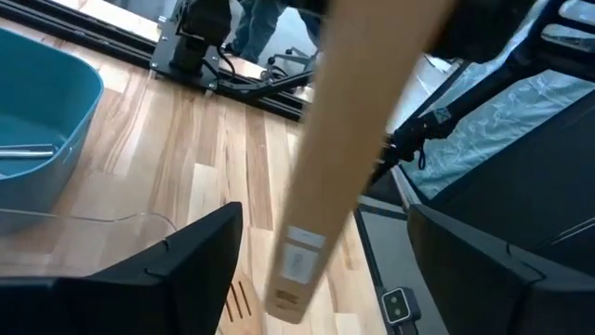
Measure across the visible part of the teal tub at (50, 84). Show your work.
Physical size ≈ 17.7 cm
Edge pixels: (51, 47), (51, 207)
Size in the image = 207 − 47 = 160 px
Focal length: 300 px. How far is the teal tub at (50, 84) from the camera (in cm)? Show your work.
Distance = focal length × physical size / size in the image = 300 × 17.7 / 160 = 33.2 cm
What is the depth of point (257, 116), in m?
0.648
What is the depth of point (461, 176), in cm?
204.4
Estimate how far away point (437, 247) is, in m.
0.087
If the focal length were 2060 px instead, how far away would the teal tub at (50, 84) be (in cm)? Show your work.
Distance = focal length × physical size / size in the image = 2060 × 17.7 / 160 = 227.9 cm
